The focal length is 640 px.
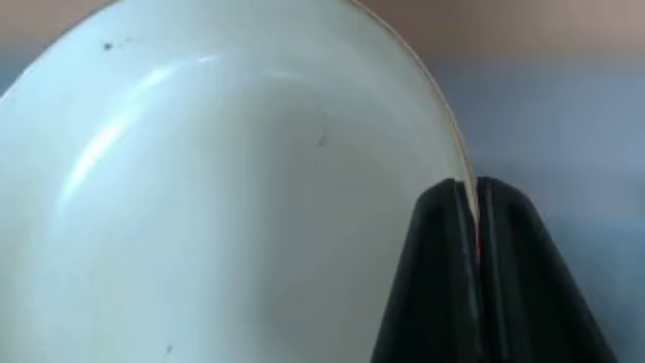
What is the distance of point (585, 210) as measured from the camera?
73.9 centimetres

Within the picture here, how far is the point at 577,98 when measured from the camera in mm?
501

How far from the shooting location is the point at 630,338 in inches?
32.27

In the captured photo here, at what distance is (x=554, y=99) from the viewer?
1.669 feet
